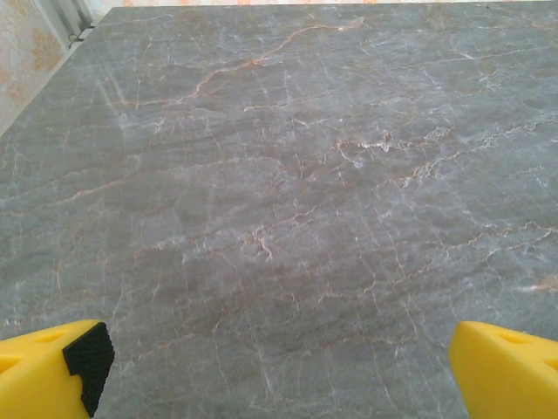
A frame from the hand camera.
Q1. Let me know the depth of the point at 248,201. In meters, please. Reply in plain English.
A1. Relative to the camera, the point at 248,201 sits at a depth of 0.215 meters.

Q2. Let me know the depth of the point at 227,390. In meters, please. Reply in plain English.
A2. Relative to the camera, the point at 227,390 sits at a depth of 0.153 meters.

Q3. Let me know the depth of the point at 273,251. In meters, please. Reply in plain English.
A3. Relative to the camera, the point at 273,251 sits at a depth of 0.193 meters.

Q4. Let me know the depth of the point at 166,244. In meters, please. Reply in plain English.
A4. Relative to the camera, the point at 166,244 sits at a depth of 0.200 meters.

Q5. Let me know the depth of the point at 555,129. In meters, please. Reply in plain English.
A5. Relative to the camera, the point at 555,129 sits at a depth of 0.233 meters.

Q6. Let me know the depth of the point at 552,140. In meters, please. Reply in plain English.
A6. Relative to the camera, the point at 552,140 sits at a depth of 0.227 meters.

